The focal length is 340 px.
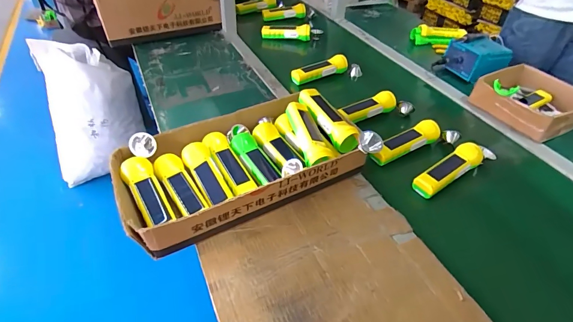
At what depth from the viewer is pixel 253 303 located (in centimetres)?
46.8

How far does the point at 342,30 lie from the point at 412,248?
965 mm

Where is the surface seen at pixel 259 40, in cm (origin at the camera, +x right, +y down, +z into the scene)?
(-9.7, -42.6, 118.8)

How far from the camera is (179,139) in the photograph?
0.630 m

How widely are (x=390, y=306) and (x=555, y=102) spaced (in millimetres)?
770

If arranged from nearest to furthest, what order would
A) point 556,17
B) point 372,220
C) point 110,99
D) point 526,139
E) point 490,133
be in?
1. point 372,220
2. point 526,139
3. point 490,133
4. point 556,17
5. point 110,99

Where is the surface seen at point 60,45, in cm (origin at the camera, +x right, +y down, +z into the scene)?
(-98.7, -50.3, 146.8)

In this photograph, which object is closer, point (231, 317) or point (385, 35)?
point (231, 317)

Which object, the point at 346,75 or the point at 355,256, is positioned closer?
the point at 355,256

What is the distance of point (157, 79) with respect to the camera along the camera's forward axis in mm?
916

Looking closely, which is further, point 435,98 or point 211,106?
point 435,98

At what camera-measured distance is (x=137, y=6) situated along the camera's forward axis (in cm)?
100.0

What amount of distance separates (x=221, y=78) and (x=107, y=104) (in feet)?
2.362

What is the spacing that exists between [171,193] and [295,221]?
0.214 m

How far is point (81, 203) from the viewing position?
5.079 feet

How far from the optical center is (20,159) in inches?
80.34

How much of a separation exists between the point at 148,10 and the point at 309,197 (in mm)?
803

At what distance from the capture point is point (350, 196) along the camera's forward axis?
61.8 cm

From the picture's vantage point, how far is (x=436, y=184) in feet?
2.035

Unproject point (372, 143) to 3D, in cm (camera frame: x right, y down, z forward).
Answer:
(14.9, -3.1, 58.4)

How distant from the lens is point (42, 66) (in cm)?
146.2

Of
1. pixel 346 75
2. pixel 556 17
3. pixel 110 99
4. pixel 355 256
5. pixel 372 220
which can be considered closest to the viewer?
pixel 355 256

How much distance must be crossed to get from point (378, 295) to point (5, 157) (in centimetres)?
244.6
